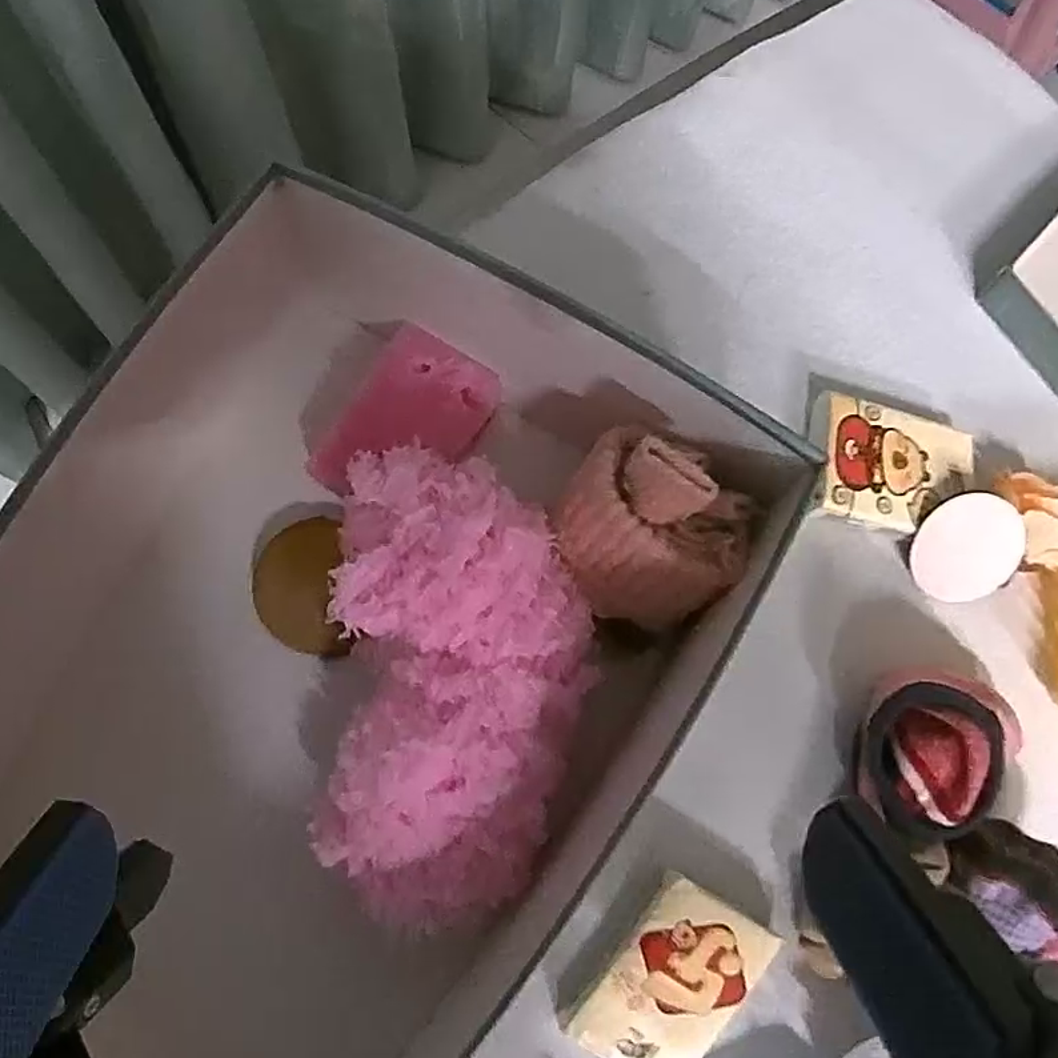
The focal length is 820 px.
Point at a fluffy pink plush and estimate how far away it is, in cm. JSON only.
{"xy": [465, 606], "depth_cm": 24.4}
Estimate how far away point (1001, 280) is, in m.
0.312
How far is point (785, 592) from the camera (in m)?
0.313
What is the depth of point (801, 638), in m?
0.308
